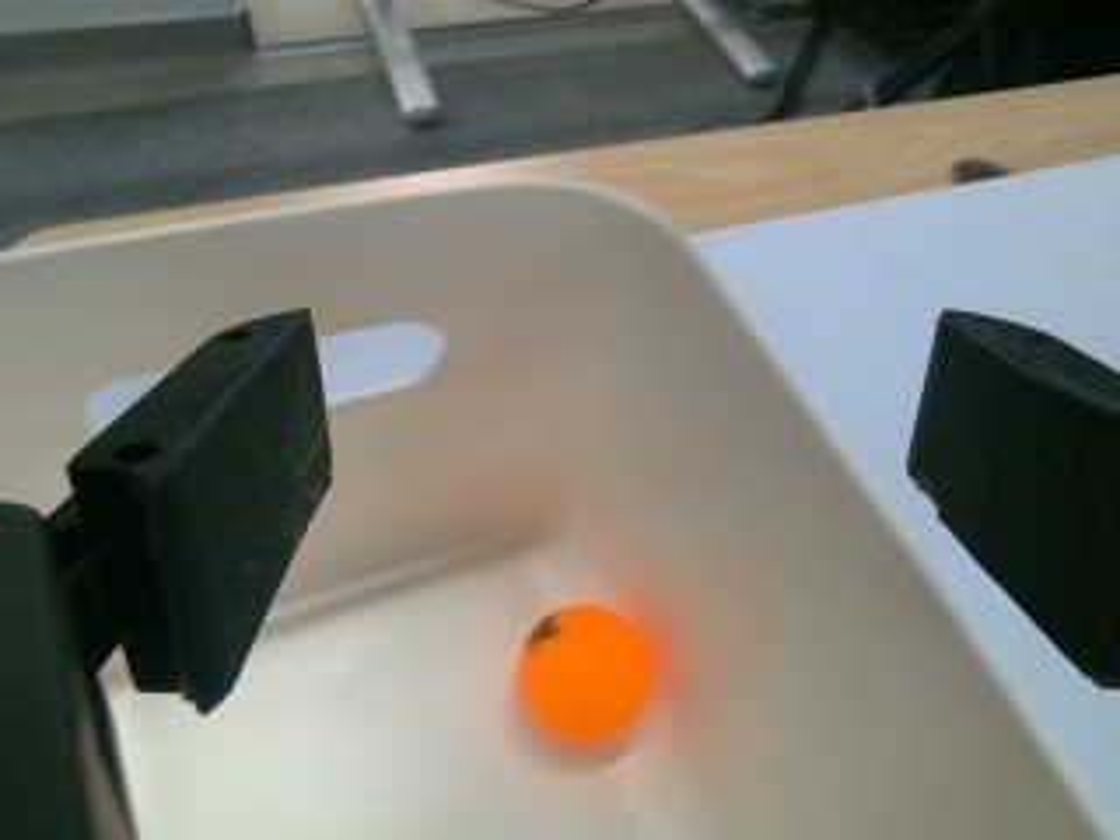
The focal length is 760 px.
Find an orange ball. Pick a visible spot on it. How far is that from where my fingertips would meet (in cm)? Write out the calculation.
Where the fingertips would meet: at (607, 387), depth ~ 10.8 cm
Orange ball: at (586, 673), depth ~ 22.5 cm
Ahead = object depth - fingertip depth = 22.5 - 10.8 = 11.7 cm
Right of the fingertips ~ -0.1 cm
Down from the fingertips ~ 8.0 cm
Total distance = sqrt(ahead**2 + right**2 + down**2) = sqrt(11.7**2 + (-0.1)**2 + 8.0**2) = 14.2 cm
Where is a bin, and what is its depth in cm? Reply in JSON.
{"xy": [813, 526], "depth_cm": 14.3}
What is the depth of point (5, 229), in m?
1.226
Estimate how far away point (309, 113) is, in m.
1.491
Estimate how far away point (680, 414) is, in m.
0.175
